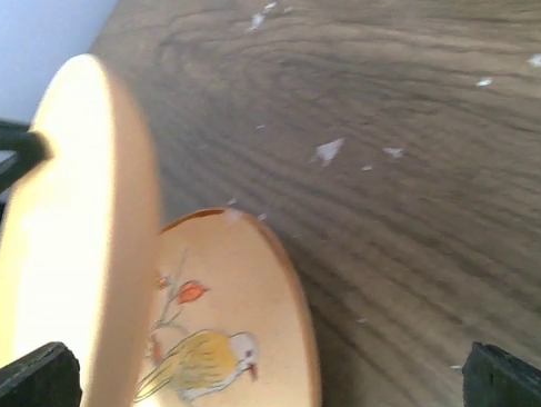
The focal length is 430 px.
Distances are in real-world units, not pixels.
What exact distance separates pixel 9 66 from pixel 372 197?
2.028ft

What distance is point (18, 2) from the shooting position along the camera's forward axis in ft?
1.971

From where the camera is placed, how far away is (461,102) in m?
0.217

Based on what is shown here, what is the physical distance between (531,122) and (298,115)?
0.139 metres

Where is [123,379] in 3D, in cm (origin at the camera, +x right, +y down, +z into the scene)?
(-4.1, 4.9, 11.8)

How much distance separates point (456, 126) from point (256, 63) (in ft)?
0.582

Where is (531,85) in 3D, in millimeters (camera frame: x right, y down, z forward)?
(118, -54, 197)

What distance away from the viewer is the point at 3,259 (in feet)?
0.834

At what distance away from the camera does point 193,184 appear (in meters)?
0.334

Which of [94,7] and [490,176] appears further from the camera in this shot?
[94,7]

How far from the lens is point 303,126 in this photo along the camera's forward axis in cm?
28.1

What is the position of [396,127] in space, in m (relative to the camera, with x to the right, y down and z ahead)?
(0.068, -0.041, 0.236)

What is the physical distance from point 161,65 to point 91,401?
0.394 metres

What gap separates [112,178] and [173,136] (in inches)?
10.37

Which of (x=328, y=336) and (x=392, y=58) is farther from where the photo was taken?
(x=392, y=58)

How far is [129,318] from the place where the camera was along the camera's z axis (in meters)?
0.119

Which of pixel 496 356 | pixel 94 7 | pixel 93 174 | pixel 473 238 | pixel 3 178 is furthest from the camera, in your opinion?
pixel 94 7

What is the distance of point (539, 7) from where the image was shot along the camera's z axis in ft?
0.686

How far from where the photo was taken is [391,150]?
232 millimetres

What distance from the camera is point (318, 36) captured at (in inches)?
12.02

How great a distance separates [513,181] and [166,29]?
0.401 metres

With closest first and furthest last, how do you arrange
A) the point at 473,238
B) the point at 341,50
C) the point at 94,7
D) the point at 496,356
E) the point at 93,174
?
the point at 496,356
the point at 473,238
the point at 93,174
the point at 341,50
the point at 94,7

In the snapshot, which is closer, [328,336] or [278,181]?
[328,336]
